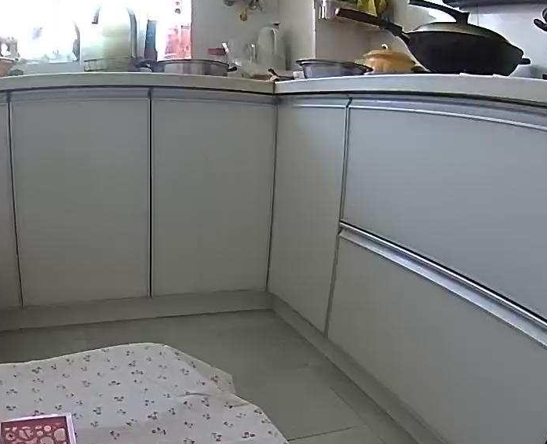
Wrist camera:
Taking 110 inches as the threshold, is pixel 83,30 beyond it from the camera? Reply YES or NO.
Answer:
NO
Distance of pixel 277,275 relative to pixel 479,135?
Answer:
36.1 inches
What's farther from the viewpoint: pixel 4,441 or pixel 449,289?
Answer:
pixel 449,289
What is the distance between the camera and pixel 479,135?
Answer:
33.1 inches
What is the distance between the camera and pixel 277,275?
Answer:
63.0 inches
